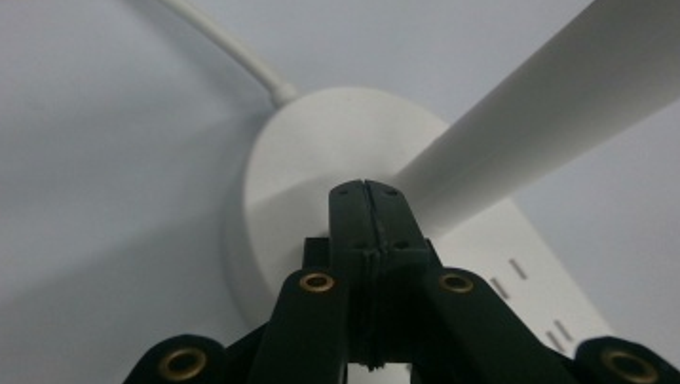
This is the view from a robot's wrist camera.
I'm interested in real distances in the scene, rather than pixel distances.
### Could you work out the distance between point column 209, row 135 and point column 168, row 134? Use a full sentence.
Point column 168, row 134 lies at a distance from point column 209, row 135 of about 1.4 cm.

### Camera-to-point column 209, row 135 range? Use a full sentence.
Point column 209, row 135 lies at roughly 14.5 cm from the camera.

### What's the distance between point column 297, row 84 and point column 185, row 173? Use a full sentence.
The real-world distance between point column 297, row 84 and point column 185, row 173 is approximately 6.7 cm.

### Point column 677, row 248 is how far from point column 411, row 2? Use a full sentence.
Taking depth into account, point column 411, row 2 and point column 677, row 248 are 22.3 cm apart.

